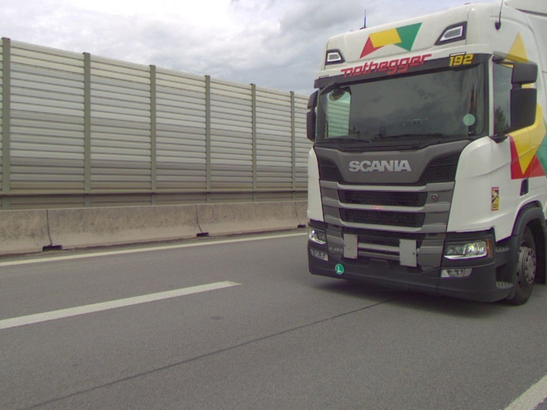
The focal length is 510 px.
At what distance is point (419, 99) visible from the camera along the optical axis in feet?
28.7

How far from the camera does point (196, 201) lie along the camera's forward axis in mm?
14454

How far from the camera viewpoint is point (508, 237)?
6.53 metres

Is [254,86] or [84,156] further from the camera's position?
[254,86]

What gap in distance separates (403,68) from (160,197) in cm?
831

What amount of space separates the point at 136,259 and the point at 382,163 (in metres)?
4.65

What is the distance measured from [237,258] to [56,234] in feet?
11.9

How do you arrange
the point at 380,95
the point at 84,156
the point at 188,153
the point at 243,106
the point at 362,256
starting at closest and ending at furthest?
the point at 362,256
the point at 380,95
the point at 84,156
the point at 188,153
the point at 243,106

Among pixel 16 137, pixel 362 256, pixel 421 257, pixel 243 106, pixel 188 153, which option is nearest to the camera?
pixel 421 257

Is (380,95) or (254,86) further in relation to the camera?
(254,86)

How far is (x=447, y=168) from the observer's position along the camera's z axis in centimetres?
633

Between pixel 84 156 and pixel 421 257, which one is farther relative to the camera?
pixel 84 156

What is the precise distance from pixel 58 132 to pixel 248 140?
21.3 ft

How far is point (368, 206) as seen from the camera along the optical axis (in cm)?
713

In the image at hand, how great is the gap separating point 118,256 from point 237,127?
735 centimetres

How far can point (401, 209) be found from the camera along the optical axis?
687cm

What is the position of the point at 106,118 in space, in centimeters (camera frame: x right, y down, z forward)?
(-410, -203, 1216)

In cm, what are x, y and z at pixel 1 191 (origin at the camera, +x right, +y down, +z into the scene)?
(-571, -25, 1006)

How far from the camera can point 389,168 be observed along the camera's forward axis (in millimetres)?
6819

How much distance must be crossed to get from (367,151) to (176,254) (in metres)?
4.52

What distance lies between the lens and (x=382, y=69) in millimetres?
7000

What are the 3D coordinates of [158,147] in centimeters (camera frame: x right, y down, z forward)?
(-307, -147, 1344)

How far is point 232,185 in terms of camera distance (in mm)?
15605
